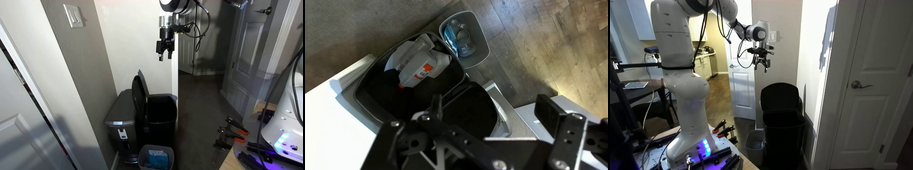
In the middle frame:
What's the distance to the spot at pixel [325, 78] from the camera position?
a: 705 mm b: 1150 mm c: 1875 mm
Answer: b
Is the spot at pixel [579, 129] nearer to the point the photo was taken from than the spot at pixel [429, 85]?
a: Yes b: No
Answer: a
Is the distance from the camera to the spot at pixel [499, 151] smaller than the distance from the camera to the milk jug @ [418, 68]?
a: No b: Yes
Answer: b
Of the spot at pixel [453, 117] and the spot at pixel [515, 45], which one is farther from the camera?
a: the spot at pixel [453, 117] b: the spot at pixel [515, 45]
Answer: b
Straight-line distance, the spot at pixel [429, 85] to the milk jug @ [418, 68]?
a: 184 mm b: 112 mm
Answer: b
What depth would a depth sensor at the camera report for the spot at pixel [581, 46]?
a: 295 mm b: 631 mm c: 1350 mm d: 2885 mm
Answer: c
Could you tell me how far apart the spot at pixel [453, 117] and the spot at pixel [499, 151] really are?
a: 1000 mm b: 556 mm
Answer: b
